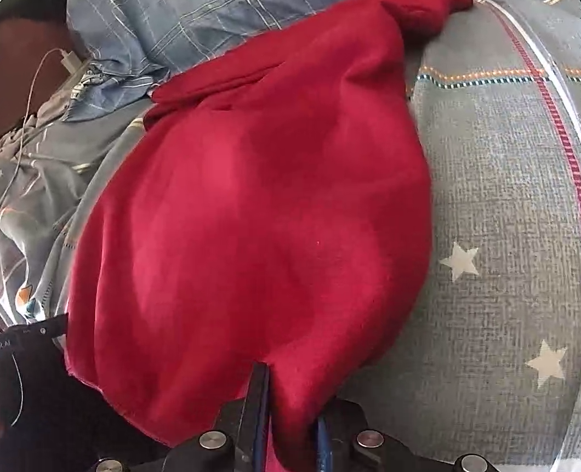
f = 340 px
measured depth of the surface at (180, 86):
0.374 m
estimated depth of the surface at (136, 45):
0.553 m
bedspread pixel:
(528, 228)
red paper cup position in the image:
Not in view
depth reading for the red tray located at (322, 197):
Not found
